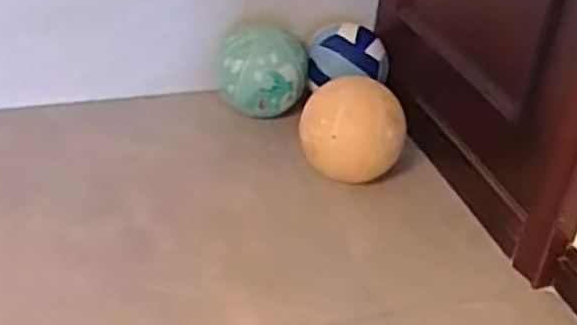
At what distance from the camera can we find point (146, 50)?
2061 millimetres

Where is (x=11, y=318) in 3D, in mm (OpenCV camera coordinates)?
(-436, 246, 1196)

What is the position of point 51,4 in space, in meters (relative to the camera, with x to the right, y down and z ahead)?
(-0.601, -0.401, 1.912)

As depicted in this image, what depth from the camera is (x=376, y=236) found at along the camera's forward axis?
1.472 metres

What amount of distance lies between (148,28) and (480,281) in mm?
1146

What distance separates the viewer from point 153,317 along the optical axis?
125.1cm

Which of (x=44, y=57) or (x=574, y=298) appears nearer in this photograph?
(x=574, y=298)

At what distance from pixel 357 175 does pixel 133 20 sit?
87.5cm

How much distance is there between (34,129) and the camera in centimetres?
170.9

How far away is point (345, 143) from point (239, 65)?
0.344 meters

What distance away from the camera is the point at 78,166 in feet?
5.190

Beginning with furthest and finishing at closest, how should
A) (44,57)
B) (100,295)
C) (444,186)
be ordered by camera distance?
(44,57)
(444,186)
(100,295)

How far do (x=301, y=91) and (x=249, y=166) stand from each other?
229 mm

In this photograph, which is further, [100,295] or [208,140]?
[208,140]

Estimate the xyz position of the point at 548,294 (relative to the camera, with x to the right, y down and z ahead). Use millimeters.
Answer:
(458, 232, 1328)

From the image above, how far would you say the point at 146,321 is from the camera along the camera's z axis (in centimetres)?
124.2

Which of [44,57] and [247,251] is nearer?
[247,251]

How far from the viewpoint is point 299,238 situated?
1.450 meters

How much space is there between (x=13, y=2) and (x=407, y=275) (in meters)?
1.167

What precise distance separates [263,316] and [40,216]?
0.476 m

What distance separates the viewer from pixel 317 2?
183.3cm

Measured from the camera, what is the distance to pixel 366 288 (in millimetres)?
1379

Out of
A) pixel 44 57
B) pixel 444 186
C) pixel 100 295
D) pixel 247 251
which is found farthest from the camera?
pixel 44 57
